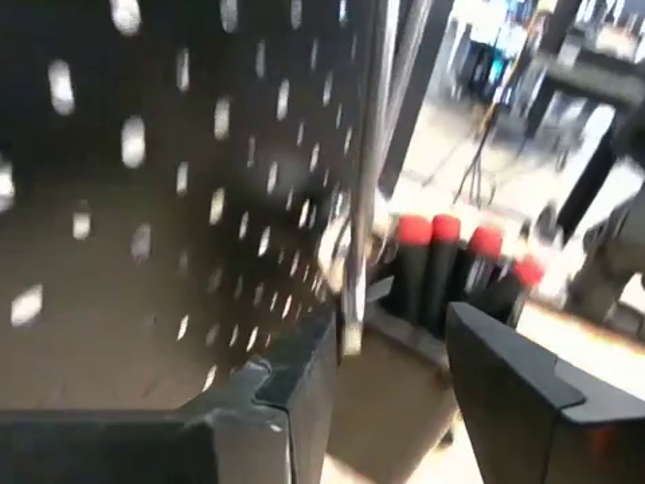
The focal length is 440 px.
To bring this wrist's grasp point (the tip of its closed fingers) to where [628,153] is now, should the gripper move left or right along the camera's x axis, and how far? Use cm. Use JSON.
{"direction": "right", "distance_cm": 14.2}

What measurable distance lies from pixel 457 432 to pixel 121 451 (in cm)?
39.4

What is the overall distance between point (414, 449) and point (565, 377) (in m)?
0.17

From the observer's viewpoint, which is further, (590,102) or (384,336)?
(590,102)

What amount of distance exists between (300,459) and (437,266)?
14.5 cm

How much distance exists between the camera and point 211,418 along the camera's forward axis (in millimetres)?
35

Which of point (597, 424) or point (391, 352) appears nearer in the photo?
point (597, 424)

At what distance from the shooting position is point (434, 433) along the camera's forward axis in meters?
0.20

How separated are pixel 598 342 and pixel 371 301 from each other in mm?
455

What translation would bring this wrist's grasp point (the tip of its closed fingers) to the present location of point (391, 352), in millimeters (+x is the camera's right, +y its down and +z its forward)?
(12, 30, 86)

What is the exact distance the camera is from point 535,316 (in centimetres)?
52.1

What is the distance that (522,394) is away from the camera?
0.07 meters

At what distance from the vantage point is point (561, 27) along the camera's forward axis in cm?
89.5

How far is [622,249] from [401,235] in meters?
0.42

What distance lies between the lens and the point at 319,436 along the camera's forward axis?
0.246 feet

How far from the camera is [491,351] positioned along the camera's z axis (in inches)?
2.99

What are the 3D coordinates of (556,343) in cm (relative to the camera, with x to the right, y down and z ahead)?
(27.7, 12.0, 49.0)

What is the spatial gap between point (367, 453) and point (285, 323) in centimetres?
8.1

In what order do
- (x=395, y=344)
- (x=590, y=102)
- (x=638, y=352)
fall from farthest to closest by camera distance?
(x=590, y=102)
(x=638, y=352)
(x=395, y=344)

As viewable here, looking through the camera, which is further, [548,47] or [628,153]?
[548,47]

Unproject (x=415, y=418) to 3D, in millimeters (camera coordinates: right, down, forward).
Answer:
(43, 82, 198)

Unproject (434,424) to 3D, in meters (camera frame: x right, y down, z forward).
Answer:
(0.053, 0.086, 0.199)

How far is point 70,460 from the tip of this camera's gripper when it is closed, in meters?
0.08

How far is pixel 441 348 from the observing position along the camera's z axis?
0.606 ft

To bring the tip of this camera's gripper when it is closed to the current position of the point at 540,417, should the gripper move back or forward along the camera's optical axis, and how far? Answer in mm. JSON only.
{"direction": "back", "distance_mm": 48}

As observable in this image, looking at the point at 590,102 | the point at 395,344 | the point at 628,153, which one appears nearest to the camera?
the point at 395,344

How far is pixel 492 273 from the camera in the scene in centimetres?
19.2
